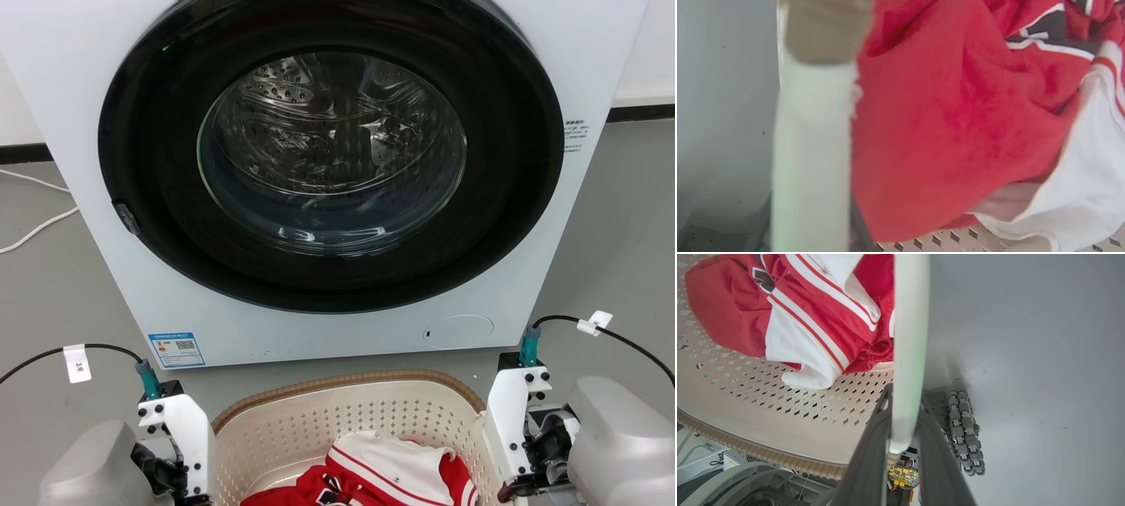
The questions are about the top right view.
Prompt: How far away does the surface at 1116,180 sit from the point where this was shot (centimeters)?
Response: The surface at 1116,180 sits about 24.7 cm away.

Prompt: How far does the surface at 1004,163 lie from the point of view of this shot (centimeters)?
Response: Close to 20.7 cm.

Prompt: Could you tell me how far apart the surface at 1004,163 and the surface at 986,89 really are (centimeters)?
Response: I'd say 3.8 cm.

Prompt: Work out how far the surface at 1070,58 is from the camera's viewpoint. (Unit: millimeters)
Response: 214 mm, roughly.

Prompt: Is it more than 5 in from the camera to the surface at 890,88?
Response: Yes

